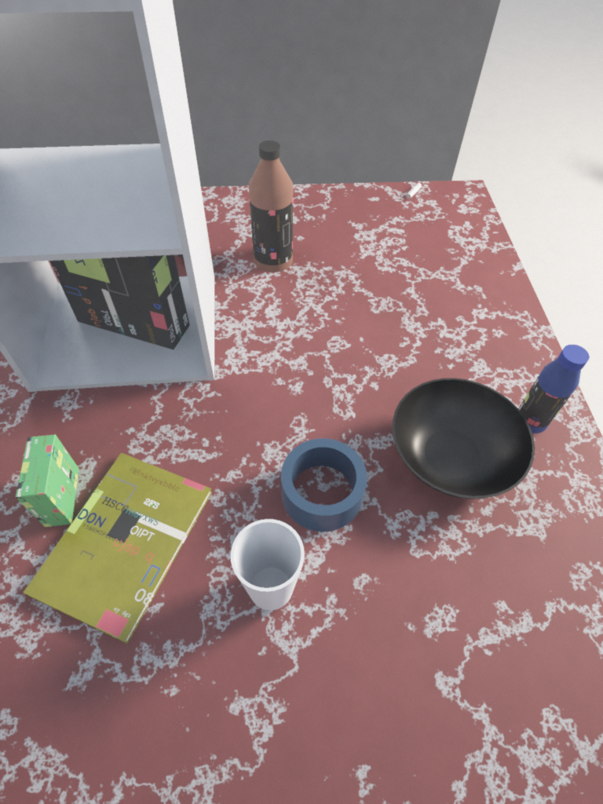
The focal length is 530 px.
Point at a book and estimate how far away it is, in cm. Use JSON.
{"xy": [120, 546], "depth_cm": 60.3}
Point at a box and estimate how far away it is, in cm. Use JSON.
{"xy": [48, 480], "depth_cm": 57.1}
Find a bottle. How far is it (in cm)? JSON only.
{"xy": [271, 211], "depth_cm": 79.3}
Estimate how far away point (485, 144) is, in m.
2.485
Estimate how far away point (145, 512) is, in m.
0.628
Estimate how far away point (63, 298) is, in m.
0.834
